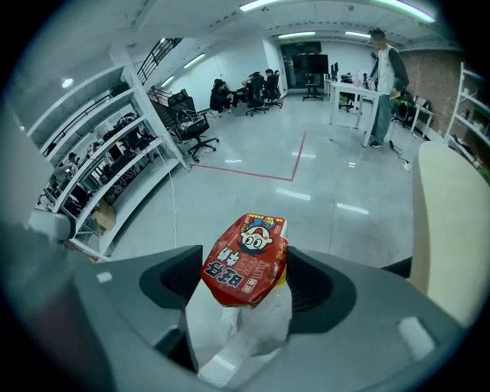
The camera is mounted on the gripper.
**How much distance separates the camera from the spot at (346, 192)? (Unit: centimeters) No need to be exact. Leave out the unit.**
83

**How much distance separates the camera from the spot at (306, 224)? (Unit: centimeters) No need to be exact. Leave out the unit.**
77

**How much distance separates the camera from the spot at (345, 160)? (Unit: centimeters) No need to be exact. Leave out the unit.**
106

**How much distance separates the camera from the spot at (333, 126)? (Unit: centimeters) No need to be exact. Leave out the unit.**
164

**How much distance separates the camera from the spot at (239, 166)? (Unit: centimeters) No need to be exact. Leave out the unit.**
143

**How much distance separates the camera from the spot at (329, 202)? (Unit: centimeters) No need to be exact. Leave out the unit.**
82

